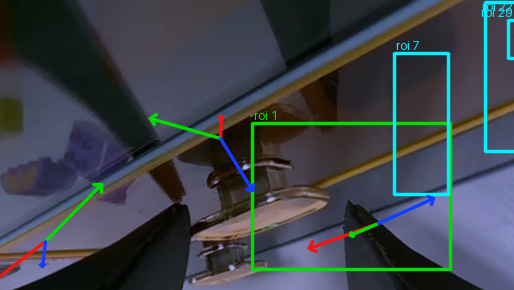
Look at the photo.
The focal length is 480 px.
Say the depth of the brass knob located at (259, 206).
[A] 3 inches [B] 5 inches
[B]
